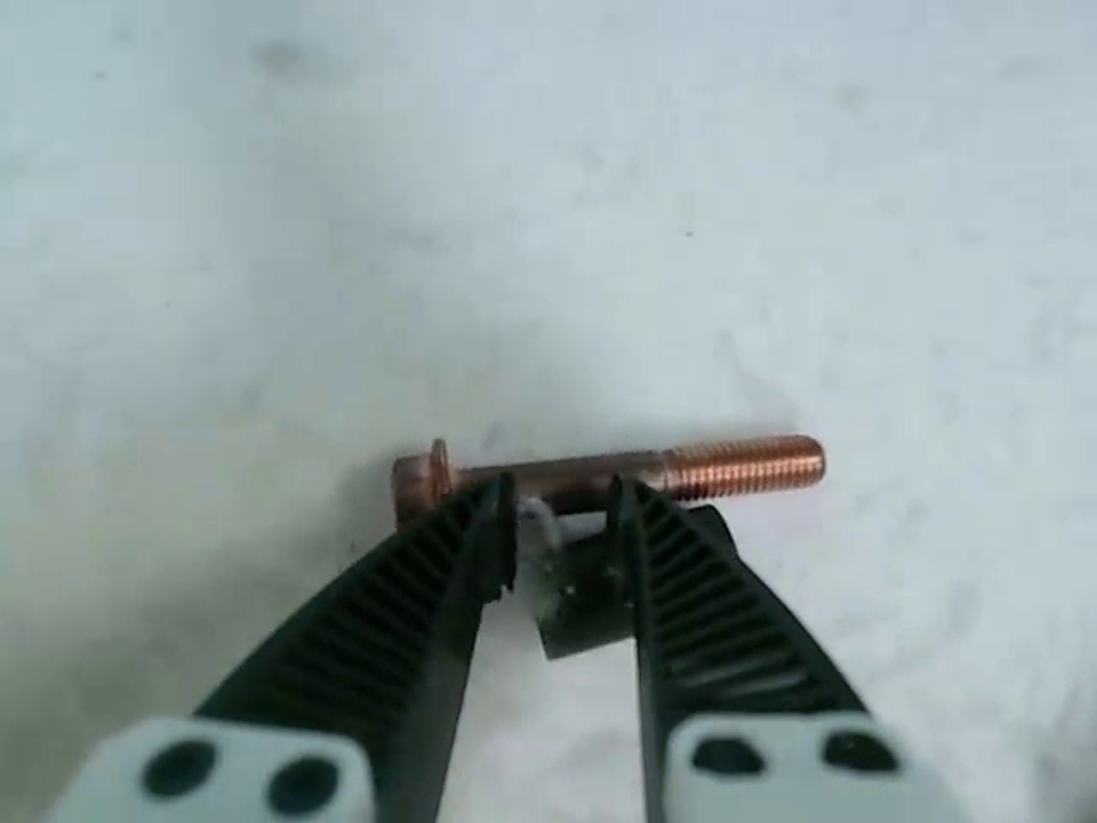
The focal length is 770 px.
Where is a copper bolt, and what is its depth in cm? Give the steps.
Pixel: (791, 462)
Edge pixels: (392, 483), (823, 457)
Apparent span = √((823 - 392)² + (483 - 457)²) = 432 px
Real span ≈ 7.0 cm
Distance = focal length × real span / apparent span = 770 × 7.0 / 432 = 12.5 cm
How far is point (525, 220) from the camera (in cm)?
14.0
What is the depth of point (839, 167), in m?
0.145
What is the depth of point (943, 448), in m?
0.136
